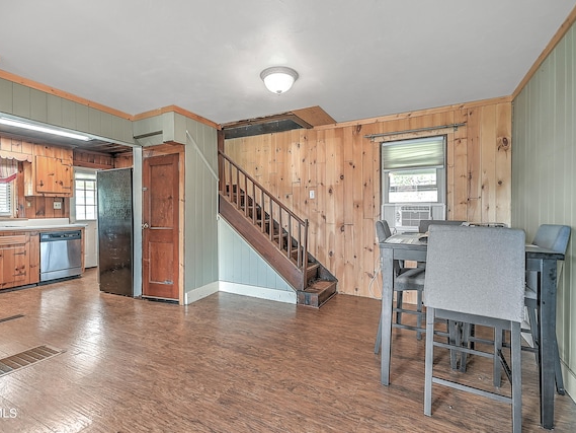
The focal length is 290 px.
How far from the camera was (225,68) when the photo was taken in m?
2.60

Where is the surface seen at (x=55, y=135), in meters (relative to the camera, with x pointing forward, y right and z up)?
(4.78, -3.83, 1.33)

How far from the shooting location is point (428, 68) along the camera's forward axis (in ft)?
8.61

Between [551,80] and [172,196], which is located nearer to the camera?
[551,80]

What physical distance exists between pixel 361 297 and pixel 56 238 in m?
5.11

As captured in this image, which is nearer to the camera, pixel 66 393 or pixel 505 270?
pixel 505 270

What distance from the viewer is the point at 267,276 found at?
13.3 feet

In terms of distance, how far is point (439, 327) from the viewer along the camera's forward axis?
3.10 m

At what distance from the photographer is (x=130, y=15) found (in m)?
1.87

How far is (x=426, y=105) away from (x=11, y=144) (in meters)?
6.34

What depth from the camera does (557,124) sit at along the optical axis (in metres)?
2.14

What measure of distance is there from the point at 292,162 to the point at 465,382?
138 inches

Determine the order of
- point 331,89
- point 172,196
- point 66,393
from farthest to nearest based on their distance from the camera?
point 172,196
point 331,89
point 66,393

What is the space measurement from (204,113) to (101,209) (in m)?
2.20

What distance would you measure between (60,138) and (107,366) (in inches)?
176

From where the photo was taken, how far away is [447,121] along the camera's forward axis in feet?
12.0

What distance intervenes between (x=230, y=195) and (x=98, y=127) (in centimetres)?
185

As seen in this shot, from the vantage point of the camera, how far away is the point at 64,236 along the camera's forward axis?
5047mm

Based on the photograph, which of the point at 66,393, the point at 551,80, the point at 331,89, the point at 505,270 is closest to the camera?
the point at 505,270

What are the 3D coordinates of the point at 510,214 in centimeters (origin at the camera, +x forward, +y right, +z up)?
(338, 258, 2)

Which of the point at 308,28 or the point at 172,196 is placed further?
the point at 172,196

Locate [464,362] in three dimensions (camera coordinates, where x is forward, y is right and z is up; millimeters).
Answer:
(2153, 1301, -1078)

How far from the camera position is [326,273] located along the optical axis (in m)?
4.41
